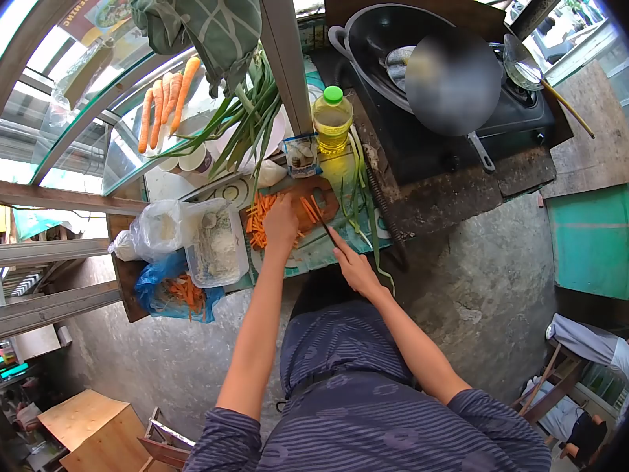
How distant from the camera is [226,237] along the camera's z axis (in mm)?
598

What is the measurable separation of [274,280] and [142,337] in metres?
1.965

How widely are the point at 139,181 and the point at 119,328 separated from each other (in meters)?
1.818

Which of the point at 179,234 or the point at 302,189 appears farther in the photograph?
the point at 302,189

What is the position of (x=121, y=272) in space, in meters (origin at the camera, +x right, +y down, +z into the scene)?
(-0.487, 0.096, 0.464)

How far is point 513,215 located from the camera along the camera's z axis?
56.83 inches

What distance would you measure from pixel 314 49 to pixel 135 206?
0.670 metres

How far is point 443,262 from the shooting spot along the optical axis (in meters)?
1.398

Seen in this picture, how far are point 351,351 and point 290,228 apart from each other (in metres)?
0.258

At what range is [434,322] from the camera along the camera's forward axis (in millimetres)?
1415

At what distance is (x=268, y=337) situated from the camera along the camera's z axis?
34.8 centimetres

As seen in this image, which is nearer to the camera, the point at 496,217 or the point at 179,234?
the point at 179,234

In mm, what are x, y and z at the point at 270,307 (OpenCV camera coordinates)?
(-71, 117, 379)

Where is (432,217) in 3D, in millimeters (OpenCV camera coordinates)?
(307, -48, 574)

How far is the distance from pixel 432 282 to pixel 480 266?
0.426 m

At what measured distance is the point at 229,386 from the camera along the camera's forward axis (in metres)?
0.258

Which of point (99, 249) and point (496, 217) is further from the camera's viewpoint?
point (496, 217)

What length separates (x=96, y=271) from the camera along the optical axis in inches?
60.55

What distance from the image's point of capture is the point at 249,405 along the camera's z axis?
0.242 m

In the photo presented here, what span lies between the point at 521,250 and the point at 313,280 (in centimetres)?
199.1

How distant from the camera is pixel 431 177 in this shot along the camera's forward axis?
1.891 ft
